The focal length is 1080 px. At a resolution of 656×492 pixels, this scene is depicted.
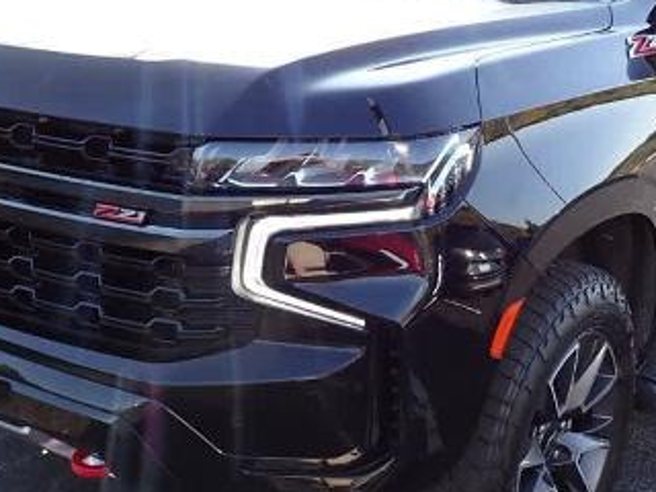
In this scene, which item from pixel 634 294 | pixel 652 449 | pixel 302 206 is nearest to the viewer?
pixel 302 206

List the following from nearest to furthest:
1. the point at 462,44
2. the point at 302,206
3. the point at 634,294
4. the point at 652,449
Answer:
the point at 302,206
the point at 462,44
the point at 634,294
the point at 652,449

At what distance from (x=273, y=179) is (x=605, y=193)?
0.93 m

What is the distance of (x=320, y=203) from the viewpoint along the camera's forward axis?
201 centimetres

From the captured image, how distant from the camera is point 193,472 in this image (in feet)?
6.85

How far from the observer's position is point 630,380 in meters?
2.87

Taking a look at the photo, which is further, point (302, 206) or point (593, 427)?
point (593, 427)

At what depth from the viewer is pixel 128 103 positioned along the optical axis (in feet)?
6.74

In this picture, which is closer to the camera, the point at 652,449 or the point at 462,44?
the point at 462,44

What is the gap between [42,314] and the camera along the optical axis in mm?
2286

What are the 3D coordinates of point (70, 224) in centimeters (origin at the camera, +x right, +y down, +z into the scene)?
(-50, -4, 215)

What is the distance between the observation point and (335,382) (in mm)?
2011

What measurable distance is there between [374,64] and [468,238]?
0.40 m

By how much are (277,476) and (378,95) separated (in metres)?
0.76

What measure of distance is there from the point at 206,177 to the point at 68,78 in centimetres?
36

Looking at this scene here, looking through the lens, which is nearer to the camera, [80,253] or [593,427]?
[80,253]

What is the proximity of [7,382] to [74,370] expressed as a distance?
0.19 m

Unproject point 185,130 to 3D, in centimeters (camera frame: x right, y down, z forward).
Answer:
(-26, -21, 201)

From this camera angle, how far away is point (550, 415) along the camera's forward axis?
256cm

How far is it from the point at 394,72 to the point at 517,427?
31.5 inches

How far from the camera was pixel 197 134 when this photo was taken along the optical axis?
2.00 meters

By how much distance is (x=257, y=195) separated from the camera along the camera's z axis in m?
2.00

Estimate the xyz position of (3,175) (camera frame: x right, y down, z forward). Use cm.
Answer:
(-66, -14, 223)
